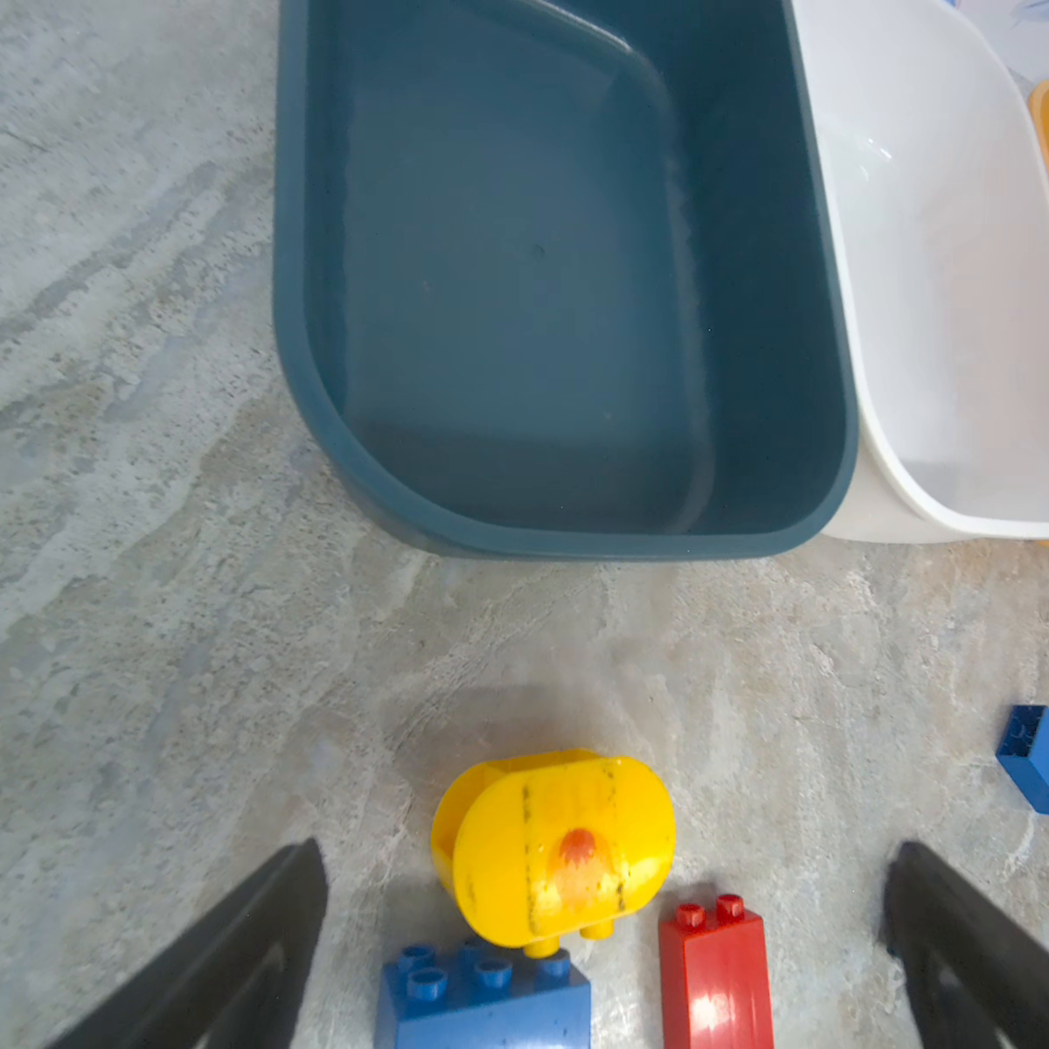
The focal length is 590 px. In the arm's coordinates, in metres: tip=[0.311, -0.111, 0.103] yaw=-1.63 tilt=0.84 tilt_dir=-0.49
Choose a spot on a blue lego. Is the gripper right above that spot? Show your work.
Blue lego: pixel (482, 996)
Going straight down, the gripper lands at: (495, 820)
Gap right in the image ≈ 0.000 m
Gap up in the image ≈ -0.037 m
Image right, in the arm's axes = (cos(yaw), sin(yaw)) = (cos(-1.63), sin(-1.63)) = (-0.059, -0.998)
Image up, in the arm's axes = (-sin(yaw), cos(yaw)) = (0.998, -0.059)
Move = gap right × image right + gap up × image up = 0.000 × (-0.059, -0.998) + (-0.037) × (0.998, -0.059) = (-0.037, 0.002) m
Goal = tip + move = (0.311, -0.111) + (-0.037, 0.002) = (0.274, -0.109) m
Length of the move = √((-0.037)² + 0.002²) = 0.037 m
Lined up (within 0.02 m)? 0.037 ≥ 0.02, so no
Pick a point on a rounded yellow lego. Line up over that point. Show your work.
Rounded yellow lego: pixel (555, 845)
Going straight down, the gripper lands at: (495, 820)
Gap right in the image ≈ 0.016 m
Gap up in the image ≈ -0.007 m
Image right, in the arm's axes = (cos(yaw), sin(yaw)) = (cos(-1.63), sin(-1.63)) = (-0.059, -0.998)
Image up, in the arm's axes = (-sin(yaw), cos(yaw)) = (0.998, -0.059)
Move = gap right × image right + gap up × image up = 0.016 × (-0.059, -0.998) + (-0.007) × (0.998, -0.059) = (-0.008, -0.016) m
Goal = tip + move = (0.311, -0.111) + (-0.008, -0.016) = (0.303, -0.127) m
Length of the move = √((-0.008)² + (-0.016)²) = 0.018 m
Lined up before moving (within 0.02 m)? 0.018 < 0.02, so yes
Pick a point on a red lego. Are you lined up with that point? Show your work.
Red lego: pixel (713, 972)
Going straight down, the gripper lands at: (495, 820)
Gap right in the image ≈ 0.077 m
Gap up in the image ≈ -0.049 m
Image right, in the arm's axes = (cos(yaw), sin(yaw)) = (cos(-1.63), sin(-1.63)) = (-0.059, -0.998)
Image up, in the arm's axes = (-sin(yaw), cos(yaw)) = (0.998, -0.059)
Move = gap right × image right + gap up × image up = 0.077 × (-0.059, -0.998) + (-0.049) × (0.998, -0.059) = (-0.053, -0.074) m
Goal = tip + move = (0.311, -0.111) + (-0.053, -0.074) = (0.258, -0.185) m
Length of the move = √((-0.053)² + (-0.074)²) = 0.091 m
Lined up (within 0.02 m)? 0.091 ≥ 0.02, so no
